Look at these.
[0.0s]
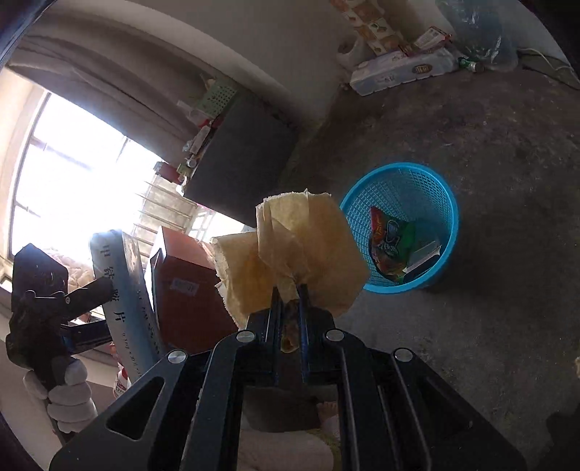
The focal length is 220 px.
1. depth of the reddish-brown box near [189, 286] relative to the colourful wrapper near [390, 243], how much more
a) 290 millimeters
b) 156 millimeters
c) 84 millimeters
a
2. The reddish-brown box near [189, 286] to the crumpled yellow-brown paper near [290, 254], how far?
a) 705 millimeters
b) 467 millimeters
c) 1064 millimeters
a
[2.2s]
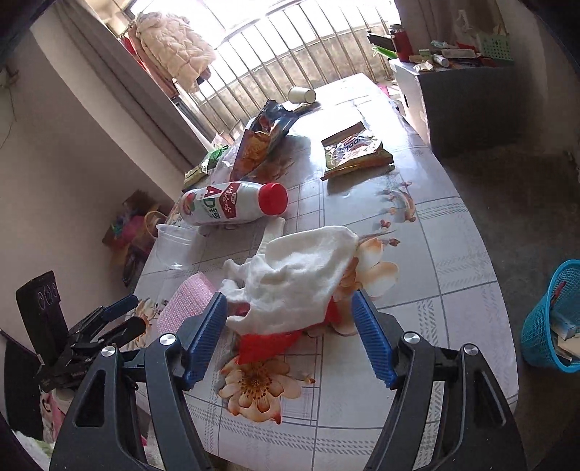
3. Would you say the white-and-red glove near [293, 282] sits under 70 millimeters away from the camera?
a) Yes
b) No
b
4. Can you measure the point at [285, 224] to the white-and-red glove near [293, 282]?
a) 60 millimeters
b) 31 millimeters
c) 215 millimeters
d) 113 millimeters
d
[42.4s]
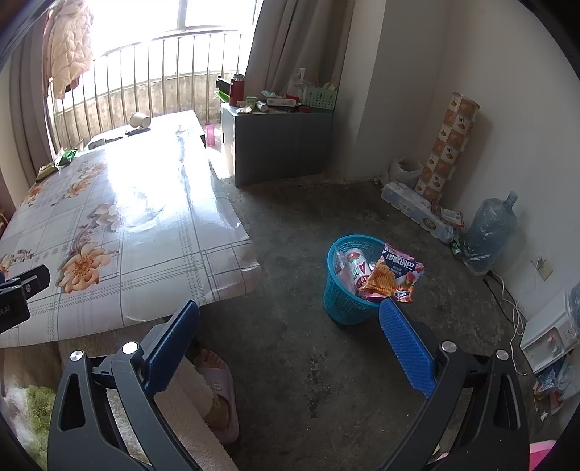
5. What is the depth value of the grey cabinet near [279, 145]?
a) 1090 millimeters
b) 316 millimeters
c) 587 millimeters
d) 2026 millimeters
a
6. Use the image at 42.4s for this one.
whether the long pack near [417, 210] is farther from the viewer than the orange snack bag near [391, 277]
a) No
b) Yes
b
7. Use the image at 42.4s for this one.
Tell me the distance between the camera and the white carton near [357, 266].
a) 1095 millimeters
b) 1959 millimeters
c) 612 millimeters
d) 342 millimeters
c
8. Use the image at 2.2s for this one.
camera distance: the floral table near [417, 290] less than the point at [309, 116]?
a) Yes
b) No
a
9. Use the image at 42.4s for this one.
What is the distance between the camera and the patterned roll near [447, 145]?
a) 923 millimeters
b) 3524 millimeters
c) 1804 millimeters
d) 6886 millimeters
a
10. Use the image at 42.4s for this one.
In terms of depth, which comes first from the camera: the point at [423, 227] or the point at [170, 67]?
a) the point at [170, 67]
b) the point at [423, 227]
b
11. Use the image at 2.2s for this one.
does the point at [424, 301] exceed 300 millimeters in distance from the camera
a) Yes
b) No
b
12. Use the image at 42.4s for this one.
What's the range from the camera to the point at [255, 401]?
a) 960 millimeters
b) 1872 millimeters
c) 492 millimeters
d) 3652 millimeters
c
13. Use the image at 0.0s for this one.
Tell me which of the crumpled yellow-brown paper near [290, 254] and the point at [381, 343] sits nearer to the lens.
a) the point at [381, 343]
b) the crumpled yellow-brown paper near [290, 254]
b
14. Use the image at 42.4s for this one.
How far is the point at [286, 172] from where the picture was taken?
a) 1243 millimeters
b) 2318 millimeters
a
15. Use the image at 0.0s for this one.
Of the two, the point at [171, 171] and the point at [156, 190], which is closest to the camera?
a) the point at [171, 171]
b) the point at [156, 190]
a
